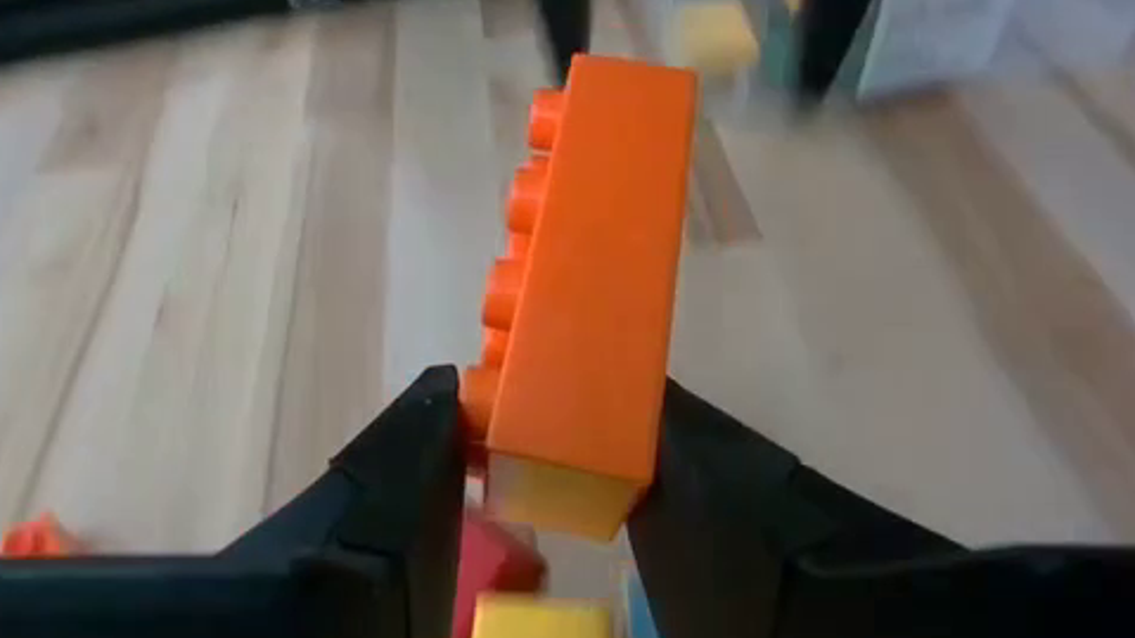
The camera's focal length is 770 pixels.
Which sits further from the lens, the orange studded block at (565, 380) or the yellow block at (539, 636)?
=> yellow block
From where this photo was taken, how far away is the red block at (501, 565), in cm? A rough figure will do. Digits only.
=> 17
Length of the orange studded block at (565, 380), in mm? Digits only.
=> 68
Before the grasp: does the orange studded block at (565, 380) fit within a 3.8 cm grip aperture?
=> Yes.
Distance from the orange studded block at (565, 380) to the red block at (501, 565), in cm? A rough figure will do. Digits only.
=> 10
